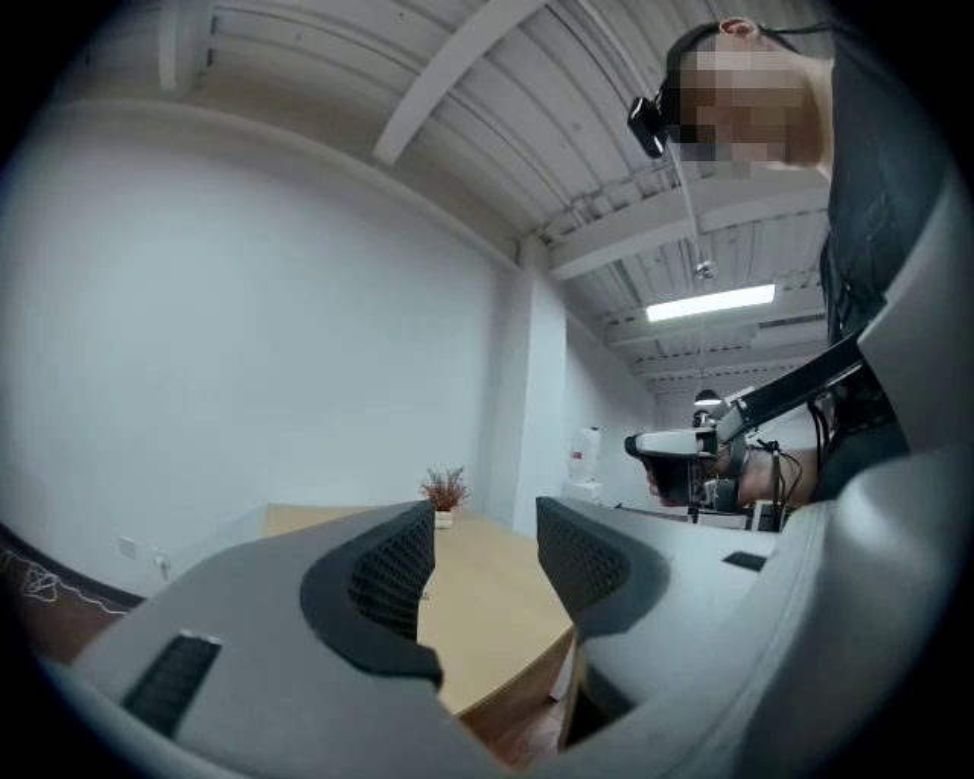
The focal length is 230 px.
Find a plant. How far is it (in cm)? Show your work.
Pixel: (451, 493)
Endpoints: (422, 492), (466, 488)
Size in the image = √((466 - 422)² + (492 - 488)²) = 44 px
True size ≈ 20.0 cm
Distance from the camera = focal length × true size / size in the image = 230 × 20.0 / 44 = 104.5 cm
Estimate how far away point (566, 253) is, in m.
1.986
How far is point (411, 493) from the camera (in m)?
1.244
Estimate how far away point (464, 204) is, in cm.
154.0
